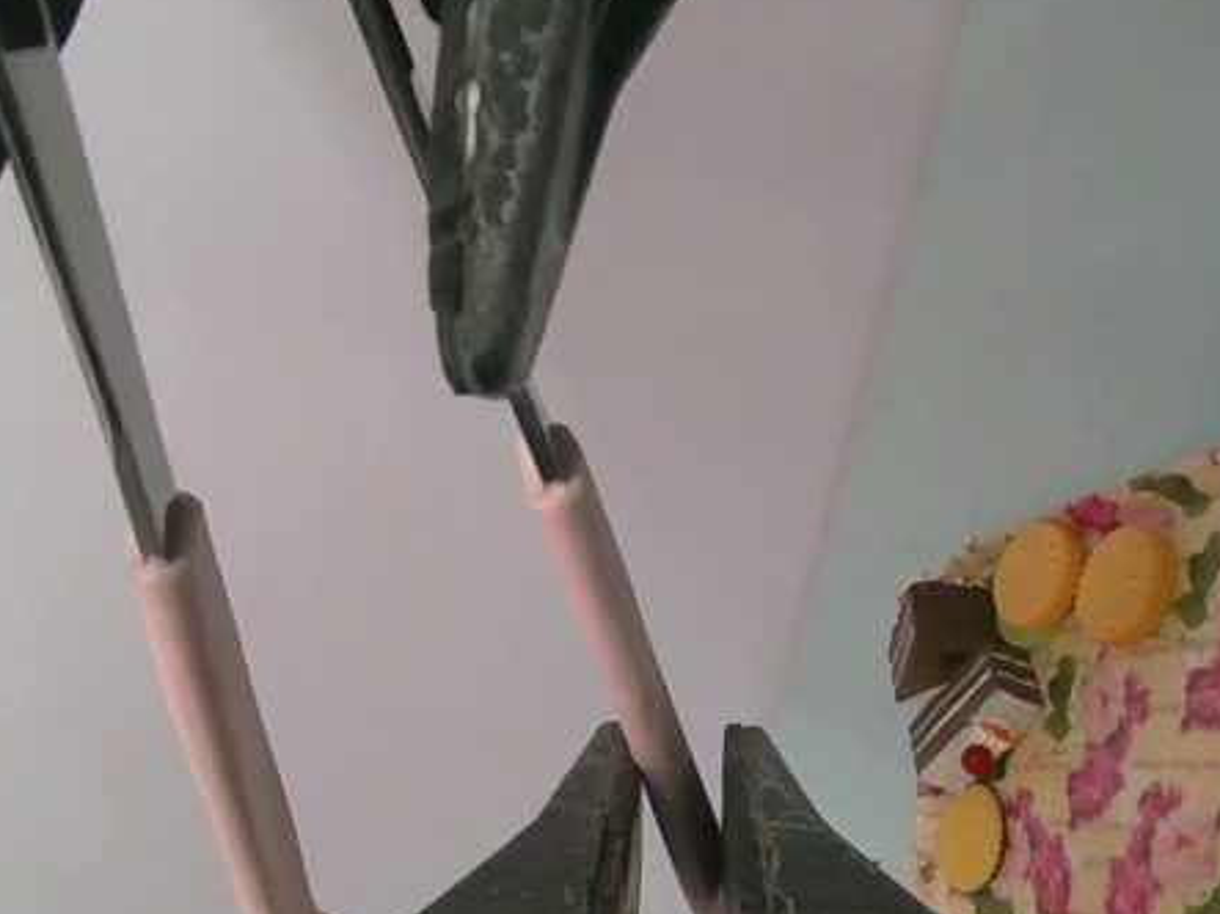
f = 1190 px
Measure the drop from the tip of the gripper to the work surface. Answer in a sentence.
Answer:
I'd estimate 26.3 centimetres.
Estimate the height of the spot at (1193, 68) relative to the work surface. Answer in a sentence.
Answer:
Its height is 0.0 centimetres.
